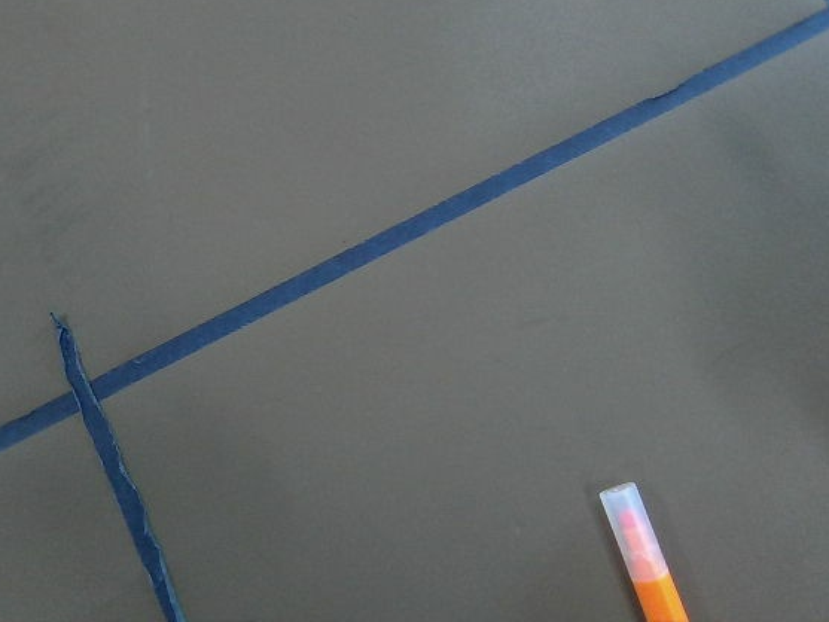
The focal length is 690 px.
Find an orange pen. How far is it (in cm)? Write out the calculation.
Position in the image: (648, 563)
Edge pixels: (624, 564), (661, 550)
Apparent size = √((661 − 624)² + (564 − 550)²) = 40 px
Physical size ≈ 1.6 cm
Distance from the camera = focal length × physical size ÷ apparent size = 690 × 1.6 ÷ 40 = 27.6 cm
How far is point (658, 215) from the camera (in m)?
0.32
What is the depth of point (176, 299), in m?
0.31
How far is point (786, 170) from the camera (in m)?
0.32
